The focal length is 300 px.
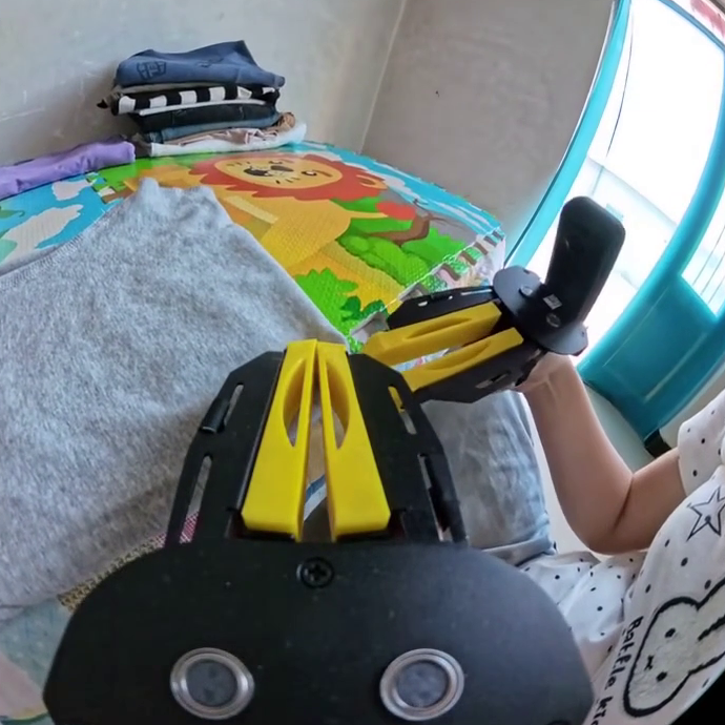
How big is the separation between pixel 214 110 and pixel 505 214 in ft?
5.072

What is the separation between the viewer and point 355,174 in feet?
2.111

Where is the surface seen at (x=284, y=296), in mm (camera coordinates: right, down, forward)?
(-62, -52, 225)

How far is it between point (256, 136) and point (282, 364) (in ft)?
2.934

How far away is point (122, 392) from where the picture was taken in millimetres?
142

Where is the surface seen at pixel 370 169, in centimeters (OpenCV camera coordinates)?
(3.4, -53.7, 72.3)

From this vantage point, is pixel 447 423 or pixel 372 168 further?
pixel 372 168

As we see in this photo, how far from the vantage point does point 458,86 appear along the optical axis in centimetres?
113.1

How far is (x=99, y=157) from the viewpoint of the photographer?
382 mm

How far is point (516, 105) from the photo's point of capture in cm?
105.5

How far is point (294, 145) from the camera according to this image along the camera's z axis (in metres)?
0.803

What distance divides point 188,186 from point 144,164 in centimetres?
25.2

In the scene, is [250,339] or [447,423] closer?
[250,339]

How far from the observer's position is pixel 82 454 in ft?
0.366

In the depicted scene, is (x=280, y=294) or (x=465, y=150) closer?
(x=280, y=294)

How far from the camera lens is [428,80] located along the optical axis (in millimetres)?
1180

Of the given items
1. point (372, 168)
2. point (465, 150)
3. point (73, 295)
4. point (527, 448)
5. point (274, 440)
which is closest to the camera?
point (274, 440)

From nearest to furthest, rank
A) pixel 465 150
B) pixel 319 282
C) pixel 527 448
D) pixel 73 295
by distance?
pixel 73 295, pixel 319 282, pixel 527 448, pixel 465 150

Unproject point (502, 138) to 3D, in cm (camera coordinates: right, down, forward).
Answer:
(78.9, -115.8, 120.5)

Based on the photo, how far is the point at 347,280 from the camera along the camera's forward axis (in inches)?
12.50

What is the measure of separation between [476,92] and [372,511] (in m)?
1.897

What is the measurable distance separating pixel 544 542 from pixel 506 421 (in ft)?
0.666

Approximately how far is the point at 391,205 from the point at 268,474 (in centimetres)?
57.4
